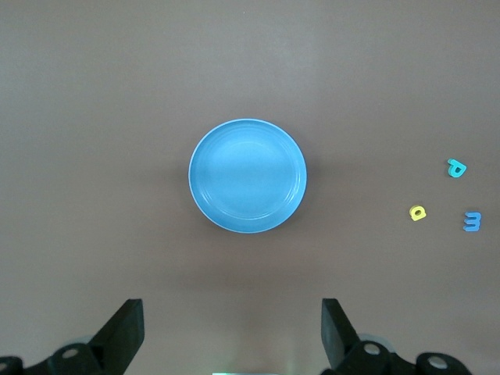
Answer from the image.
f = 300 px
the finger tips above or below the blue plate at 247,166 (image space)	below
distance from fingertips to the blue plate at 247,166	14.6 inches
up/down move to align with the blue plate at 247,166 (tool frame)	2.9 inches up
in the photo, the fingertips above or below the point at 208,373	above
